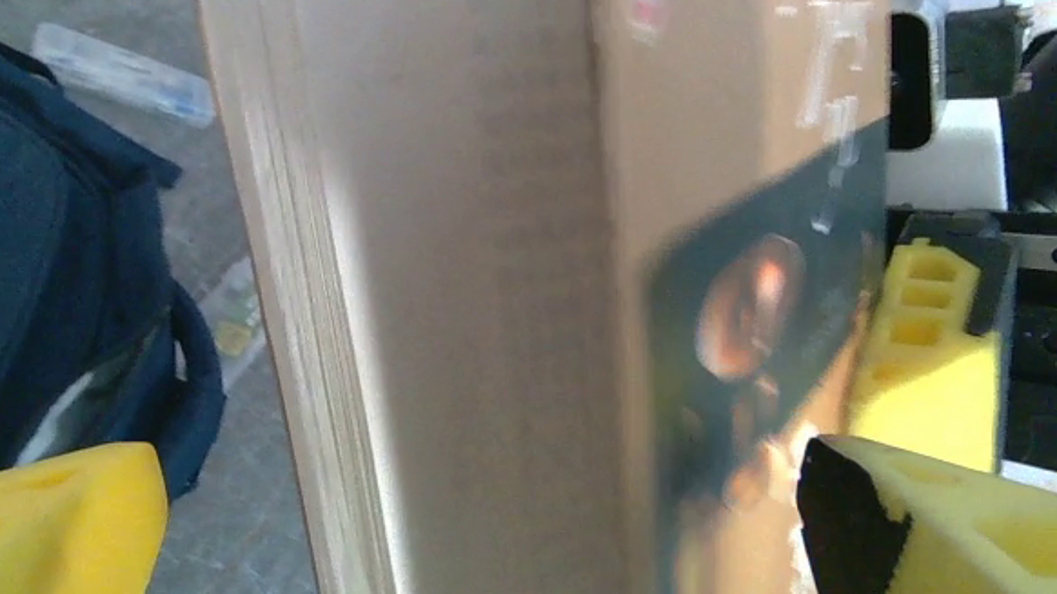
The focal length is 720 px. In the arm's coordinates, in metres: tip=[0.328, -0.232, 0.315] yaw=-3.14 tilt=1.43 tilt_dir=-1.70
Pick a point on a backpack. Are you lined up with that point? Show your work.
Backpack: pixel (44, 313)
Where the gripper would land, going straight down: (477, 475)
Error right in the picture ≈ -0.055 m
Error up in the picture ≈ 0.166 m
Picture right, in the arm's axes = (cos(yaw), sin(yaw)) = (cos(-3.14), sin(-3.14)) = (-1.000, -0.002)
Picture up, in the arm's axes = (-sin(yaw), cos(yaw)) = (0.002, -1.000)
Move = error right × picture right + error up × picture up = -0.055 × (-1.000, -0.002) + 0.166 × (0.002, -1.000) = (0.055, -0.166) m
Goal = tip + move = (0.328, -0.232) + (0.055, -0.166) = (0.383, -0.398) m
Distance to move = √(0.055² + (-0.166)²) = 0.175 m
Lined up (within 0.02 m)? 0.175 ≥ 0.02, so no
